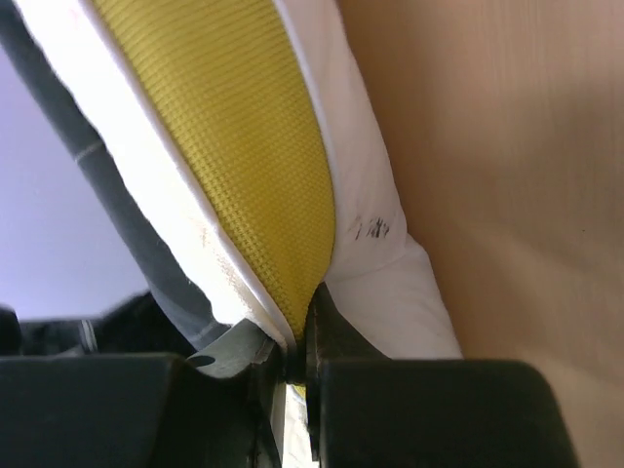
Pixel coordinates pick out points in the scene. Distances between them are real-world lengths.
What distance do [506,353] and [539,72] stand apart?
4.87 inches

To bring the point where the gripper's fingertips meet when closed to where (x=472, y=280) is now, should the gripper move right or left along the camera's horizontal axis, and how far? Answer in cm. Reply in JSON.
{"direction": "right", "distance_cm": 7.7}

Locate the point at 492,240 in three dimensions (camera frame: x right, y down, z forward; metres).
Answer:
(0.071, 0.001, 0.152)

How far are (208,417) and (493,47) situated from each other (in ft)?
0.408

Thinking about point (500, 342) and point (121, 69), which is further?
point (500, 342)

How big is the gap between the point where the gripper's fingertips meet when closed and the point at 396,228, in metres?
0.044

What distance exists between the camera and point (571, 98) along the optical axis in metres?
0.103

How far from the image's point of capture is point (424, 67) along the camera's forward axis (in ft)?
0.462

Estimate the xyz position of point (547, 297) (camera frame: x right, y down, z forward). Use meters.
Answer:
(0.086, 0.023, 0.141)

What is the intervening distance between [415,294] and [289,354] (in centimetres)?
7.4

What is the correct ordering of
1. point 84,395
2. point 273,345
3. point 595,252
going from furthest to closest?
point 595,252
point 273,345
point 84,395

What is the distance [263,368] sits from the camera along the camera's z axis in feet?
0.223

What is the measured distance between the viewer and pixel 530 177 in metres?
0.124

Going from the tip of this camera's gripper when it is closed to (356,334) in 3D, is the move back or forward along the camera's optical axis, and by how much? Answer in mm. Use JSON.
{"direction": "back", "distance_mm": 59}

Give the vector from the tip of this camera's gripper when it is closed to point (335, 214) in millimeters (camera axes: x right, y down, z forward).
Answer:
(12, -26, -28)

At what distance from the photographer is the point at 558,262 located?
0.130 metres

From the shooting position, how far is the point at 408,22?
138 mm

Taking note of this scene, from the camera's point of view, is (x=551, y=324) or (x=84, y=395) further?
(x=551, y=324)

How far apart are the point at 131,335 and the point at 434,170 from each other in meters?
0.223

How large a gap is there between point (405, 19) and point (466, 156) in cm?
5.4

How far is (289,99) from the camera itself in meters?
0.103

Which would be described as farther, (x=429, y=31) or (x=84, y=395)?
(x=429, y=31)

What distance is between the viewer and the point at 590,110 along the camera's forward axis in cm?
10.0

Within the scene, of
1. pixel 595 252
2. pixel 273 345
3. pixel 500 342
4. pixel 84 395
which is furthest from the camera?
pixel 500 342

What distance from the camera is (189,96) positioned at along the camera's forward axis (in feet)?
0.295

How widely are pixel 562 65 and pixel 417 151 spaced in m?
0.068

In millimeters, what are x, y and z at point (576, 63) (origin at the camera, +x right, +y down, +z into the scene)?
(68, -45, 98)
